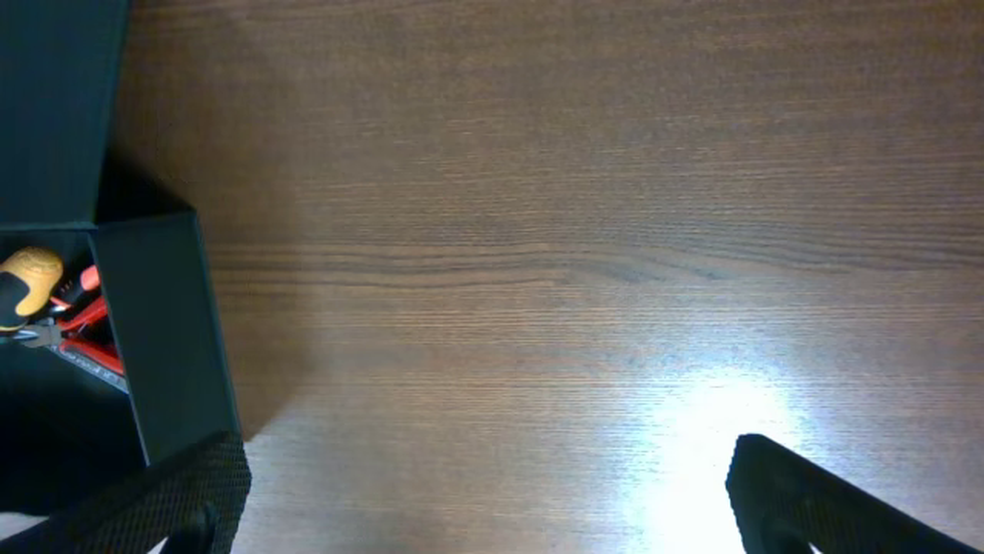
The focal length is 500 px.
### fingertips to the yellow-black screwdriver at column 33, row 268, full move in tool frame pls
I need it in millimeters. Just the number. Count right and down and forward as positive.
[-299, 59, 222]

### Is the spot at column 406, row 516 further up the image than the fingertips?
no

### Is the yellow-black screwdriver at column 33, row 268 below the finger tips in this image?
no

